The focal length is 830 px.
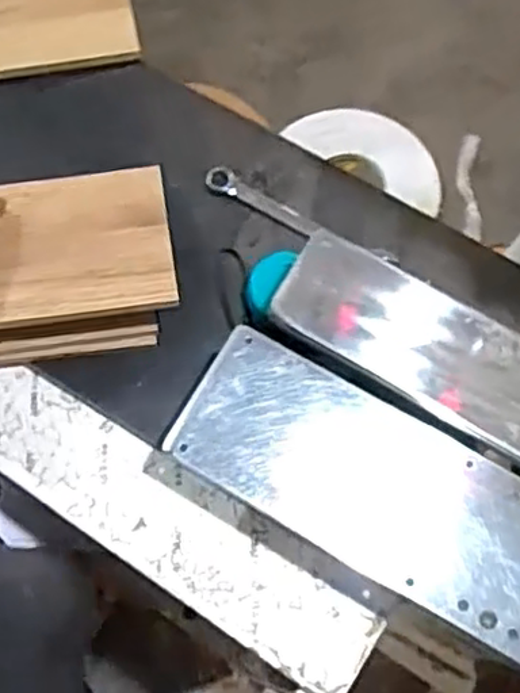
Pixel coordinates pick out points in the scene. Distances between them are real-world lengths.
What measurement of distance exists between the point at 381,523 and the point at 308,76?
4.846 feet

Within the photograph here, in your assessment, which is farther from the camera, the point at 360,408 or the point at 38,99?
the point at 38,99

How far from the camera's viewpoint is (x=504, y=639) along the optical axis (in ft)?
1.999

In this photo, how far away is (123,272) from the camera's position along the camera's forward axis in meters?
0.669

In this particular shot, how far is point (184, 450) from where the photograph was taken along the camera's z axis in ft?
2.072

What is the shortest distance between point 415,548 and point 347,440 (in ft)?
0.311

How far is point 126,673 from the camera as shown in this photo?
56.40 inches

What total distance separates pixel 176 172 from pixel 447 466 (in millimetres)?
372

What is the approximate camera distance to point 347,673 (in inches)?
26.46

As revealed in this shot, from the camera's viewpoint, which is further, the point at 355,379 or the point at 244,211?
the point at 244,211

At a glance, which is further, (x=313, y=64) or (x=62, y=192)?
(x=313, y=64)

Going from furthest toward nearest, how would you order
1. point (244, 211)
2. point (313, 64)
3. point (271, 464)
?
point (313, 64), point (244, 211), point (271, 464)

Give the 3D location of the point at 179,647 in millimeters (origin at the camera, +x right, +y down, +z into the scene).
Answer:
(-142, 534, 1439)

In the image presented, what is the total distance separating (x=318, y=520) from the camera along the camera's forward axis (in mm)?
634

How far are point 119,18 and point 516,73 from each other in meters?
1.443

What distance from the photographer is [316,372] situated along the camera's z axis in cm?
66.5

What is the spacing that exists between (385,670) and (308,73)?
1307 mm

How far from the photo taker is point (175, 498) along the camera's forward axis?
698 mm

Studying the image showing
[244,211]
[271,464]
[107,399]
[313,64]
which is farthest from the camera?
[313,64]

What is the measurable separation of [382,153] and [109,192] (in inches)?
46.67

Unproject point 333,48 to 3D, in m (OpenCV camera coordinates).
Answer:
(0.157, -0.649, 1.852)

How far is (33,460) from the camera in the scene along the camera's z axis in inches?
27.33

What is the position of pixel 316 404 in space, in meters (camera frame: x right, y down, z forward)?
(0.043, 0.045, 0.655)
